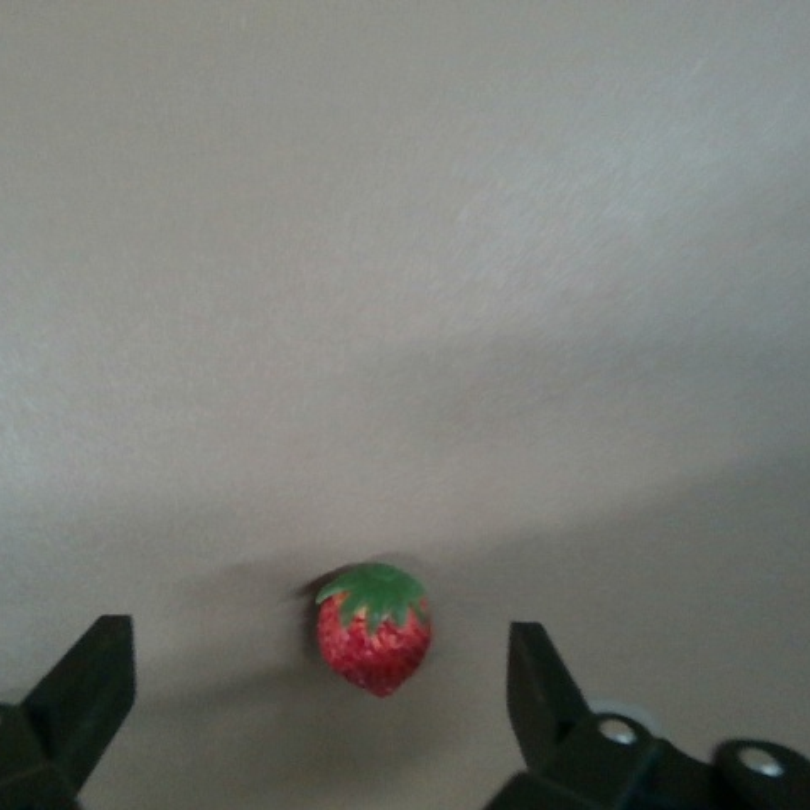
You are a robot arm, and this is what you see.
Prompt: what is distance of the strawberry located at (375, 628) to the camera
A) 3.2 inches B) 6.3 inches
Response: B) 6.3 inches

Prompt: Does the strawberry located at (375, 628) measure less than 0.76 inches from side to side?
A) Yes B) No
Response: B) No

